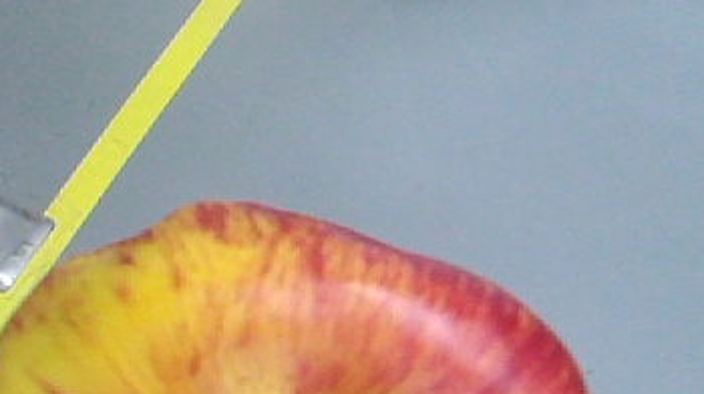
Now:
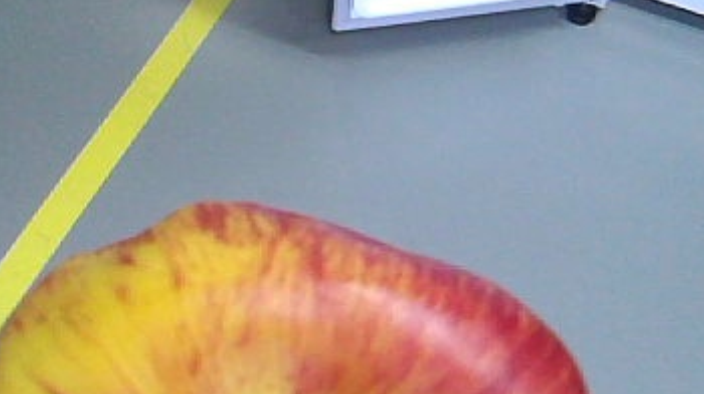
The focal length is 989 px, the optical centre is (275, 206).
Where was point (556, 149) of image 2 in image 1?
[606, 68]
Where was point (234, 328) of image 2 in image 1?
moved
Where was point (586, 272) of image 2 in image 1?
[636, 180]
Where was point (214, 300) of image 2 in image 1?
moved
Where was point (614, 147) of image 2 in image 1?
[662, 67]
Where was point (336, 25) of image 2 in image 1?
out of view
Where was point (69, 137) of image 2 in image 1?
[140, 54]
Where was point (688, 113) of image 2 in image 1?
out of view
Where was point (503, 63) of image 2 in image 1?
out of view
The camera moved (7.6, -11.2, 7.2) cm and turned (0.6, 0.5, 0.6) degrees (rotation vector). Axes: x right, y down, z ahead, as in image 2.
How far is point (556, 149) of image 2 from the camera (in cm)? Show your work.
Same point in image 1: (606, 68)
Lens distortion: small
Without the rotation = (606, 68) rotated by (-0.6, -0.5, -0.6) degrees = (595, 76)
Parallax in y = 76 − 149 = -73 px
Pixels from centre = 76 − 206 = -130 px
Depth = (focal length × move down − pixels from centre × move ahead) / parallax = (989 × (-11.2) − (-130) × 7.2) / (-73) = (-11076.8 − (-936)) / (-73) = -10140.8 / (-73) = 138.9 cm
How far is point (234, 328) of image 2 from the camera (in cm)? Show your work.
Same point in image 1: it moved, so can't triangulate
Depth ≈ 10.0 cm
